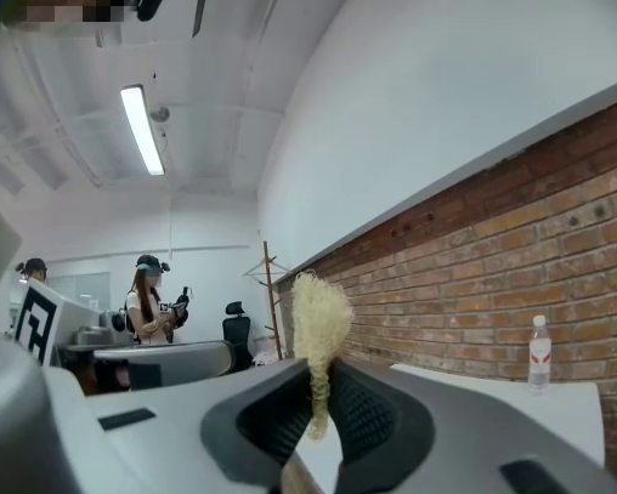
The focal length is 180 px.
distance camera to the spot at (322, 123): 1.121m
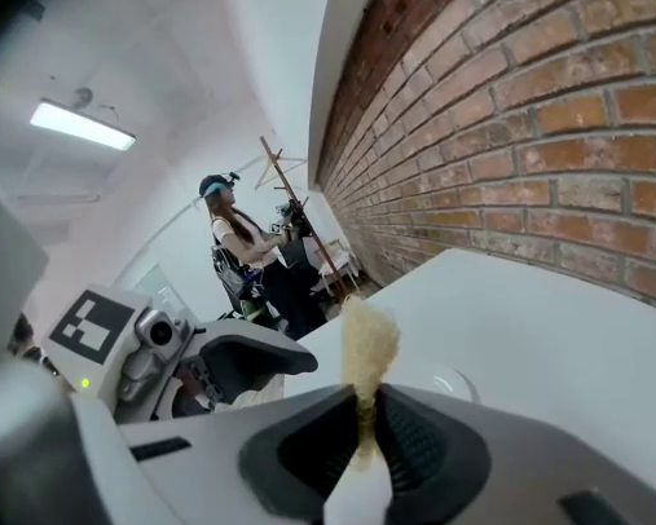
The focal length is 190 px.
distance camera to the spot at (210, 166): 2.532m
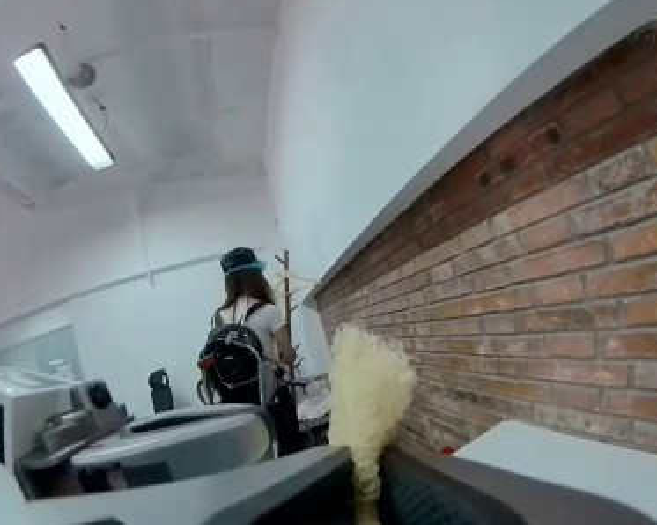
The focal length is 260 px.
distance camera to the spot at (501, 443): 0.458m
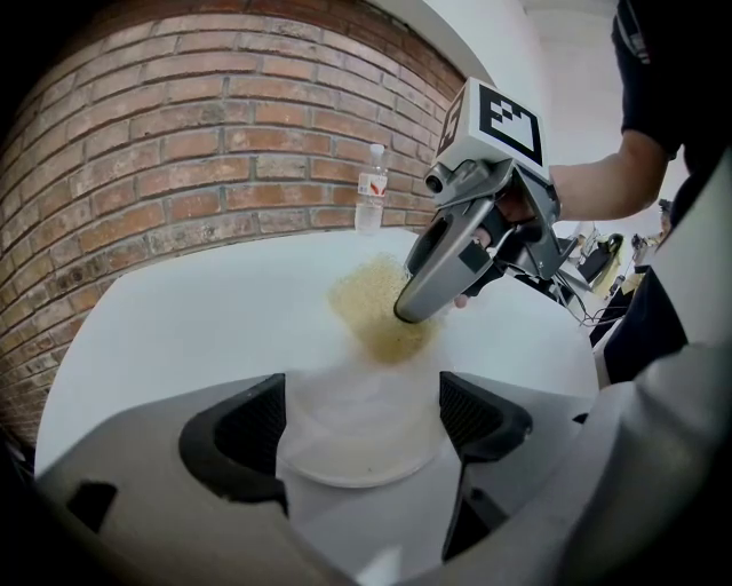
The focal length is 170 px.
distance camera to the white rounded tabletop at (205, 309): 0.156m
